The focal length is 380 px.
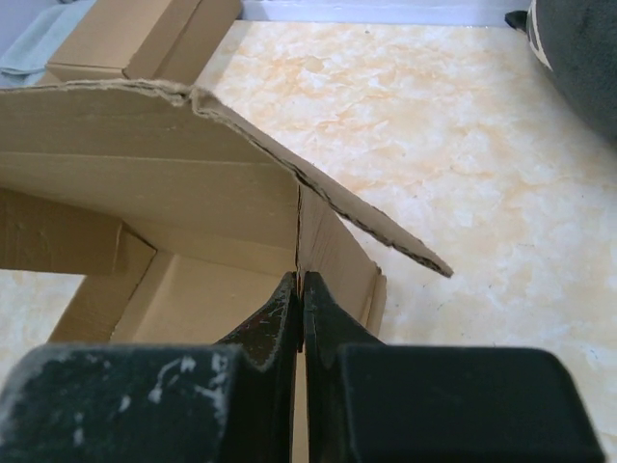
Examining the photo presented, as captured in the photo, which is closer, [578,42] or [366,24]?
[578,42]

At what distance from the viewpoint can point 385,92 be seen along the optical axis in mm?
432

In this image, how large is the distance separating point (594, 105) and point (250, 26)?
1.484ft

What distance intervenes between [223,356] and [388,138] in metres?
0.397

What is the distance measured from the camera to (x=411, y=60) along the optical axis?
44.4 cm

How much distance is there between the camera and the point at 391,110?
0.418 metres

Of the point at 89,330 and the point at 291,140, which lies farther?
the point at 291,140

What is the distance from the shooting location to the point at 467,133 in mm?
382

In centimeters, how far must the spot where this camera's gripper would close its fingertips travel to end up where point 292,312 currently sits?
4.3

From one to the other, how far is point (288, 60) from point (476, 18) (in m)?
0.236

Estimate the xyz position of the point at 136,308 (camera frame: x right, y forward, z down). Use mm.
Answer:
(-174, 381, 75)

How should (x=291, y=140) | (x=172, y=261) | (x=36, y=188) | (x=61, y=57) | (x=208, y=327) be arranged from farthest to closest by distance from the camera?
(x=61, y=57), (x=291, y=140), (x=172, y=261), (x=208, y=327), (x=36, y=188)

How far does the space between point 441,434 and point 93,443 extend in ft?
0.088

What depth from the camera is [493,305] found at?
306 millimetres

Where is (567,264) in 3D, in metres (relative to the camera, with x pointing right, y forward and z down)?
(0.211, 0.305, 0.025)

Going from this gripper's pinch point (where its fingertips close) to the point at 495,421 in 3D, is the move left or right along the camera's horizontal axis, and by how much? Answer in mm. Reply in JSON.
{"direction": "right", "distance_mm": 19}

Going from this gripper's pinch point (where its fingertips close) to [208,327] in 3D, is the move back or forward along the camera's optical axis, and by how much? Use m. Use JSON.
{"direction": "forward", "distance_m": 0.205}

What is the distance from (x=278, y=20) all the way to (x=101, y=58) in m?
0.249

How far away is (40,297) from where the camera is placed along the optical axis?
424mm

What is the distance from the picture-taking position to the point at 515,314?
0.298 m

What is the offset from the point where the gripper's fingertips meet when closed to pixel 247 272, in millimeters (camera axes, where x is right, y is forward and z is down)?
(-55, 217, 16)

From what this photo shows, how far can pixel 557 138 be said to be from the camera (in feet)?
1.165

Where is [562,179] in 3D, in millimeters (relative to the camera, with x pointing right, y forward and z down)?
(229, 336, -49)

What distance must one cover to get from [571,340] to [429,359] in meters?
0.318

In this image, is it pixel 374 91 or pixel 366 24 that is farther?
pixel 366 24

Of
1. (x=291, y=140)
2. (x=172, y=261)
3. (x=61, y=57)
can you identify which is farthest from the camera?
(x=61, y=57)

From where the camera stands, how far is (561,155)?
1.137 ft
